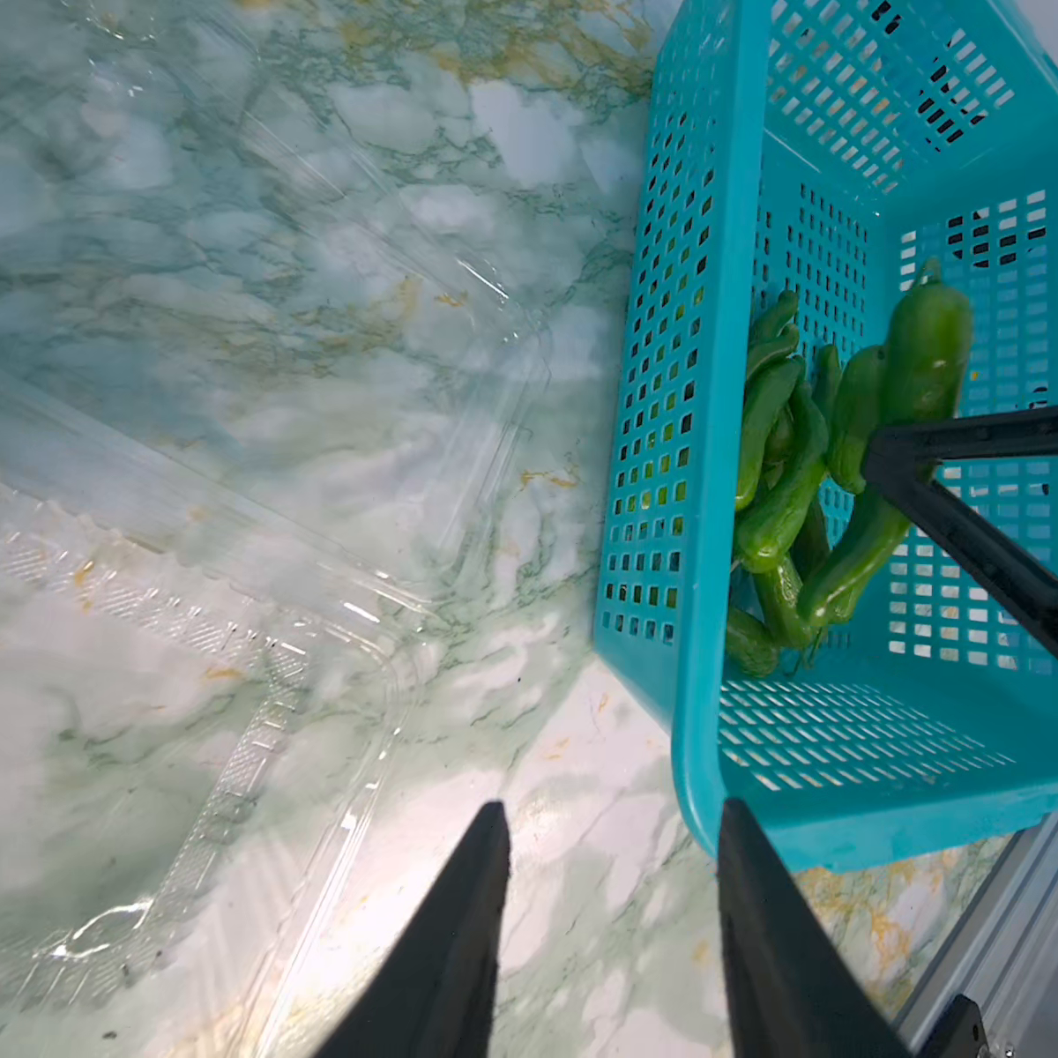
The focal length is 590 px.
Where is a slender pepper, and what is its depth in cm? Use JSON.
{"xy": [771, 391], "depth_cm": 26.1}
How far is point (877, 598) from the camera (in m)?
0.35
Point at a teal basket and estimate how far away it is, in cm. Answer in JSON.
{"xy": [865, 134], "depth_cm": 33.7}
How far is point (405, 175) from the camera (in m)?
0.22
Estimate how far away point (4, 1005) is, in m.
0.15
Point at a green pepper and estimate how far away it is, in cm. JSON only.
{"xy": [764, 531], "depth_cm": 24.3}
